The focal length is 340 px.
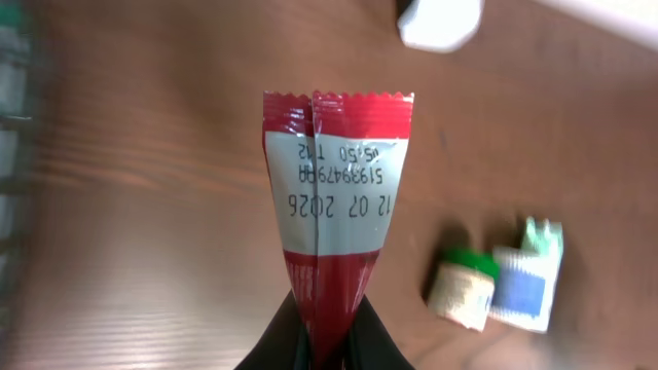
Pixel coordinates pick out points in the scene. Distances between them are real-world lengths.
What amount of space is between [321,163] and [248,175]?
0.29 meters

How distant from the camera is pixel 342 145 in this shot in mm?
72

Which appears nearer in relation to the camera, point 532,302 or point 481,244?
point 532,302

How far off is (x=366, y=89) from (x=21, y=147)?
1.113 feet

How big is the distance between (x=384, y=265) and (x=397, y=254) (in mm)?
23

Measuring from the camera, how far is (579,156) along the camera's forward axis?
57.6 centimetres

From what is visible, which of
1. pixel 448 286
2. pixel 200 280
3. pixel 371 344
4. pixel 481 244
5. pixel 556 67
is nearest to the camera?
pixel 371 344

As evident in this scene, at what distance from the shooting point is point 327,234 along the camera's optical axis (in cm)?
7.0

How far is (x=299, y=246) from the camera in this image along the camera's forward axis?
0.233 feet

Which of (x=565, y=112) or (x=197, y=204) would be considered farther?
(x=565, y=112)

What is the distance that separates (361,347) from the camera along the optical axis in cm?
6.2

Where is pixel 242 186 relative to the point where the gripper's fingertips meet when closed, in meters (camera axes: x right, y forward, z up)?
(-0.092, 0.250, 0.033)

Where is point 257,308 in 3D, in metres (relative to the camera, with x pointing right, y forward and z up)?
(-0.077, 0.346, -0.128)

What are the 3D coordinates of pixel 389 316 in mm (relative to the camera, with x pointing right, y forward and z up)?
(71, 410, -161)

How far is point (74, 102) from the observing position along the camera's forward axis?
290 millimetres

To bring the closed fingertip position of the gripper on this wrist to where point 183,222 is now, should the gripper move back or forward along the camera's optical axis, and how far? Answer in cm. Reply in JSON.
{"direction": "forward", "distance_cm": 22.6}

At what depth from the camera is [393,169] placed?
76mm

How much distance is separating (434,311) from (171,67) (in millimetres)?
402

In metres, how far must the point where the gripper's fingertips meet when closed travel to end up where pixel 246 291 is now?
0.27

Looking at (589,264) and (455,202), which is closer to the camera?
(455,202)

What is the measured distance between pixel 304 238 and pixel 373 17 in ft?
1.37

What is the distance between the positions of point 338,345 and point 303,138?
0.148ft

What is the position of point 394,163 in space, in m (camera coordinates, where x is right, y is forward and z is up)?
(0.014, 0.076, 0.005)

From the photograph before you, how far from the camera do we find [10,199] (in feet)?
0.86

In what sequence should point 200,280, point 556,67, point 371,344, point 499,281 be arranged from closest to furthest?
point 371,344 < point 200,280 < point 499,281 < point 556,67

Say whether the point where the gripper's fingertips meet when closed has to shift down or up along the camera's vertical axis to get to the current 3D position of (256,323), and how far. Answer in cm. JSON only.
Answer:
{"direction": "down", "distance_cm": 10.9}

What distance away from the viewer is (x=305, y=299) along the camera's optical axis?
0.236ft
